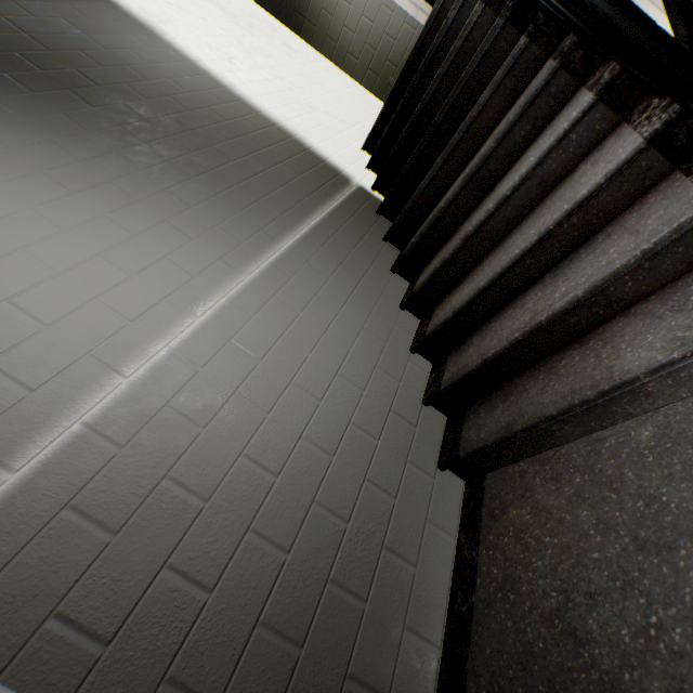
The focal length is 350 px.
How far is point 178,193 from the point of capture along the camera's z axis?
1938 mm

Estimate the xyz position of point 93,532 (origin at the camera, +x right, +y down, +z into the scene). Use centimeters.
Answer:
(-74, 54, 101)

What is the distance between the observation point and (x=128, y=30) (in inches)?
105

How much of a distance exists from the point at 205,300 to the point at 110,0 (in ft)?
10.2

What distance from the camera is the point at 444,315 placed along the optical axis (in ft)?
6.22

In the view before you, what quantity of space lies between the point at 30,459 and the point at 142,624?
0.58m

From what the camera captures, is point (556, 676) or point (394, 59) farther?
point (394, 59)

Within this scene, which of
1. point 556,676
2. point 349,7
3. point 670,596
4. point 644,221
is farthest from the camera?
point 349,7

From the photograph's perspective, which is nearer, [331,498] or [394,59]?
[331,498]

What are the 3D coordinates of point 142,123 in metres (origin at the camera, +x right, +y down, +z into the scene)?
(-1.25, -1.37, 2.13)

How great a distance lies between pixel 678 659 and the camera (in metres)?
0.74

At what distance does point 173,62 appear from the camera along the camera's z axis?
2.72 meters

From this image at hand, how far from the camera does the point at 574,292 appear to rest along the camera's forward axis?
1.27 metres

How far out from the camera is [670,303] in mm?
1093

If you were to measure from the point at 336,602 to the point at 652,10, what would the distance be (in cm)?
580

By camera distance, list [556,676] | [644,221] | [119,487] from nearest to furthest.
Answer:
[556,676] < [119,487] < [644,221]

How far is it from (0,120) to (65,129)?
25 cm

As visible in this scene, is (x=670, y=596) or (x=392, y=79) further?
(x=392, y=79)

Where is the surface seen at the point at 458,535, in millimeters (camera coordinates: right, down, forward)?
(502, 846, 1552)

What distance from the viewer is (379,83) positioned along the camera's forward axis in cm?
460

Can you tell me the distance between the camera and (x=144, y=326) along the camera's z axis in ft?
4.66

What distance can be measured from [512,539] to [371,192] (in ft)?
9.08

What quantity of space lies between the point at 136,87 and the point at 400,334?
7.87ft
